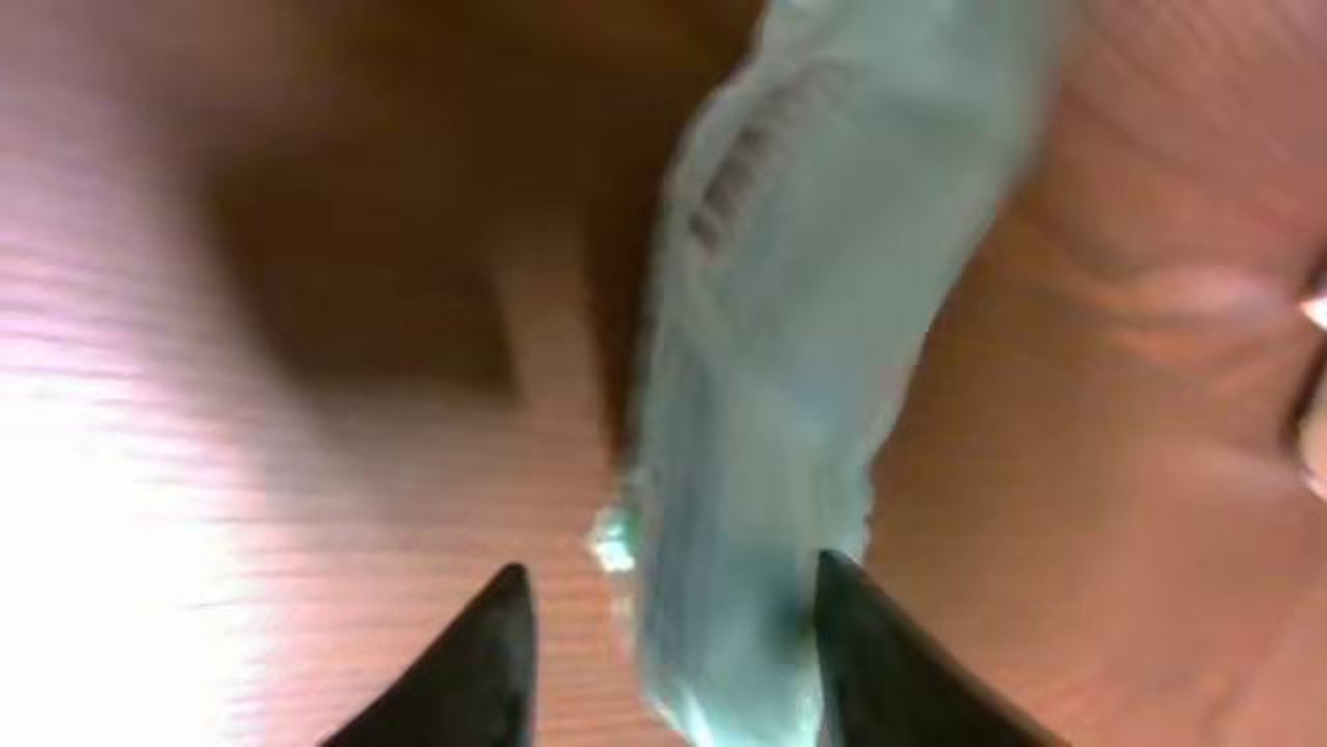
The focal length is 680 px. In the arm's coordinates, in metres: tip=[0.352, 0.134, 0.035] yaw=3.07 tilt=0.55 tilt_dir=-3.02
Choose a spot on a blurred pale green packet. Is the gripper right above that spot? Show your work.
Blurred pale green packet: at (809, 312)
Spot straight below the gripper: (542, 489)
Error right in the image ~ 0.052 m
Error up in the image ~ 0.032 m
Image right, in the arm's axes = (cos(yaw), sin(yaw)) = (cos(3.07), sin(3.07)) = (-0.997, 0.072)
Image up, in the arm's axes = (-sin(yaw), cos(yaw)) = (-0.072, -0.997)
Move = error right * image right + error up * image up = 0.052 * (-0.997, 0.072) + 0.032 * (-0.072, -0.997) = (-0.054, -0.028) m
Target = tip + move = (0.352, 0.134) + (-0.054, -0.028) = (0.298, 0.106) m
Distance to move = sqrt((-0.054)**2 + (-0.028)**2) = 0.061 m
Lined up (within 0.02 m)? 0.061 >= 0.02, so no
